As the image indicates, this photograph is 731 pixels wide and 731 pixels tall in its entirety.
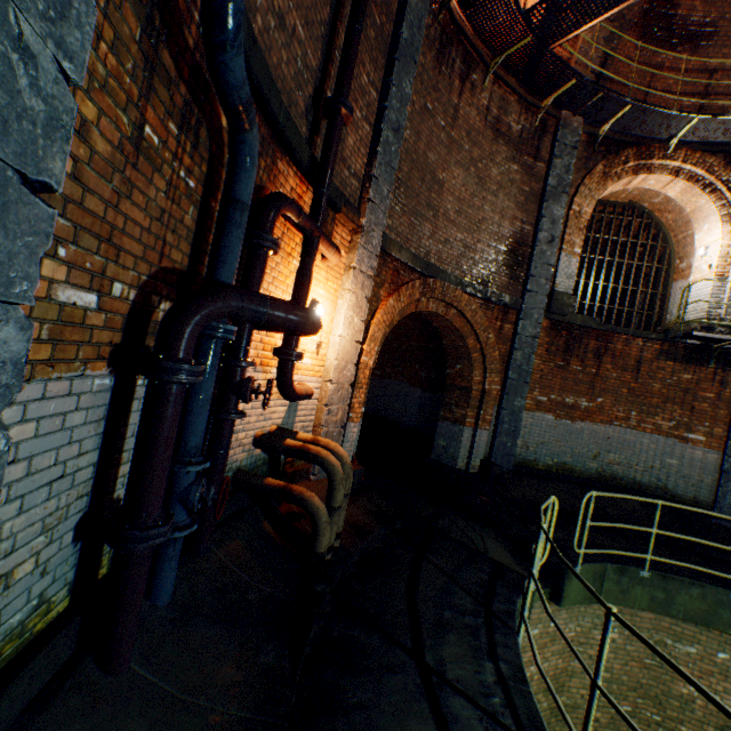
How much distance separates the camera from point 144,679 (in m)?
2.32

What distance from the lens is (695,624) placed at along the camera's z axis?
6.50 metres

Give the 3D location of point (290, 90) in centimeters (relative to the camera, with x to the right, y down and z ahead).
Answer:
(-81, -297, 396)

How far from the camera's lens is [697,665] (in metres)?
6.45

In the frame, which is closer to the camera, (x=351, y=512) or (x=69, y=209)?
(x=69, y=209)

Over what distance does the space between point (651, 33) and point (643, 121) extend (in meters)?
2.05

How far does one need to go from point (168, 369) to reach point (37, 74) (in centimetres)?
137

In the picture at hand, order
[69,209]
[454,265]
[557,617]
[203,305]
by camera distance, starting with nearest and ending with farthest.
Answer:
1. [69,209]
2. [203,305]
3. [557,617]
4. [454,265]

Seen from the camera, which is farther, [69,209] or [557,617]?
[557,617]

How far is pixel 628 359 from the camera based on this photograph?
970 centimetres

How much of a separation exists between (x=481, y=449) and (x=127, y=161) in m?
9.06

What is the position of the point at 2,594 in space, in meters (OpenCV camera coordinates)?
(-1.69, 1.07, 1.70)

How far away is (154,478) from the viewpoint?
2.21m

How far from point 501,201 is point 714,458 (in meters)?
8.23

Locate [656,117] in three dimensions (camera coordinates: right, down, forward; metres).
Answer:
(7.10, -6.06, 8.92)

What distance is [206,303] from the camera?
7.41 ft

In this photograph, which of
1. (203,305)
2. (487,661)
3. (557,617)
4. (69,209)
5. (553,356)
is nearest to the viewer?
(69,209)

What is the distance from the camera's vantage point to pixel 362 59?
5422mm

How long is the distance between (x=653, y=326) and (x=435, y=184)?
9932mm

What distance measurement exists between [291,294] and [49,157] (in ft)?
10.5

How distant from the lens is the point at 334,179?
5.32 metres

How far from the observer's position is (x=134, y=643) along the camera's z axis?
7.58 feet
